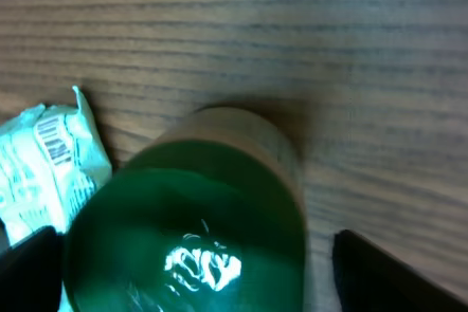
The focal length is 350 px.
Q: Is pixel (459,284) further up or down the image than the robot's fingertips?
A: down
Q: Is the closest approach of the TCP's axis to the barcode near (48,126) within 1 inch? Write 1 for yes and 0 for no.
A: 0
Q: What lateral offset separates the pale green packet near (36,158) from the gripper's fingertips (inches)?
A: left 3.3
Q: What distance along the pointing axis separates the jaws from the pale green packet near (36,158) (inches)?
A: 2.9
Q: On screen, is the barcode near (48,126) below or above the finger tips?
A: above
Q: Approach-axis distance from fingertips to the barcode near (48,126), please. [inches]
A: 3.0
